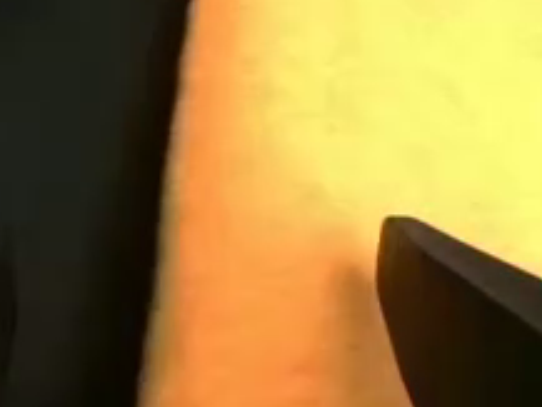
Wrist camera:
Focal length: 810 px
> Work out how far the spot at pixel (223, 325) is from the camera's viewpoint. Answer in mm. Digits only.
112
> Work out how far the spot at pixel (410, 295) is from the camera's viewpoint. Answer in mm. Digits only.
102
> Work out how far the spot at pixel (131, 230) is from the camera's viewpoint. Answer in mm. Digits only.
114
> Work out how far the spot at pixel (71, 121) is from the camera's viewpoint. Answer in mm. Digits only.
111
> Work out how far the spot at pixel (493, 378) is from the camera's viewpoint. Answer in mm. Digits only.
87
> Work out how far the spot at pixel (480, 23) is from the camera's viewpoint. Answer in mm. Digits only.
168
> How far does the spot at pixel (488, 56) lie from the point of view of this shot? Answer in mm. Digits only.
166
